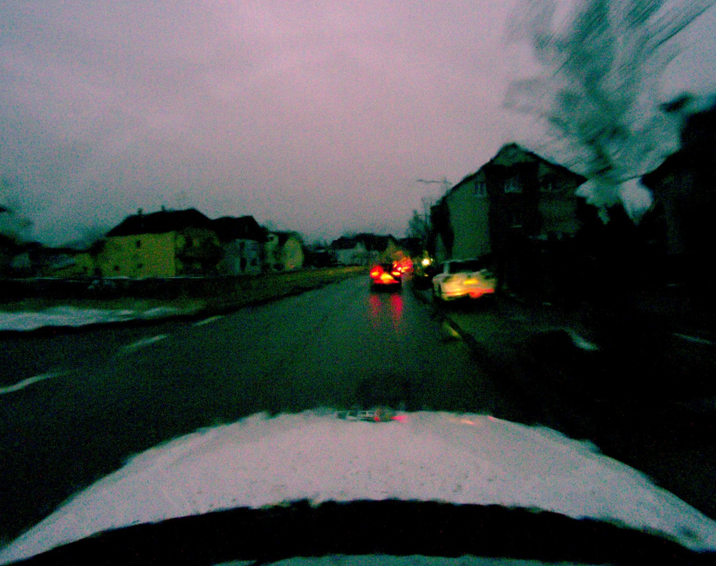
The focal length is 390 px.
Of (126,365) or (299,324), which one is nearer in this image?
(126,365)

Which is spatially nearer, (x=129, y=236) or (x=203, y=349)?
(x=203, y=349)

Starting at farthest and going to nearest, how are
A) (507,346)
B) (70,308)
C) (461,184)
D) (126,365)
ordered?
(461,184), (70,308), (507,346), (126,365)

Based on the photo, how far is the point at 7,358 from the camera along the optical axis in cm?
674

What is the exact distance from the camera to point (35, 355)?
22.8ft

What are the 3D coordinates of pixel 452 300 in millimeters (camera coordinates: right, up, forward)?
(3123, -550, 12980)

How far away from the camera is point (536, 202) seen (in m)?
5.21

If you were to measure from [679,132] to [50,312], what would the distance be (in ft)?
50.1

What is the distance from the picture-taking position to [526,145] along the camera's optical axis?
532cm

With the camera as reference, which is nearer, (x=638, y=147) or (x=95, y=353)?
(x=638, y=147)

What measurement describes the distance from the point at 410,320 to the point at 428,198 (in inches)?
618

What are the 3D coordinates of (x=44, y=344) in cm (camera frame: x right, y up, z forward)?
(-613, -118, 783)

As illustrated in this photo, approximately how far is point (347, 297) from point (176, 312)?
8165 millimetres

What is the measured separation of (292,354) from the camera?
23.1 ft

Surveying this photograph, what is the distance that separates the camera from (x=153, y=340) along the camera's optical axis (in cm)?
809

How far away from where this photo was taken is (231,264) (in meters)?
63.8

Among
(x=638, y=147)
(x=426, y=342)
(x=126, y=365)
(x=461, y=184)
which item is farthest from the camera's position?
(x=461, y=184)

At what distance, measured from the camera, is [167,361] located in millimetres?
6386

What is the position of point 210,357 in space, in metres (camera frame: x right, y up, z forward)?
(-2.48, -1.22, 6.69)

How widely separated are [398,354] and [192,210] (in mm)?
54815

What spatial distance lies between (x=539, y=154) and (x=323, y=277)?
2906 cm

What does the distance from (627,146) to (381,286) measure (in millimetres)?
18490

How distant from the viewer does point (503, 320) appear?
9760 mm
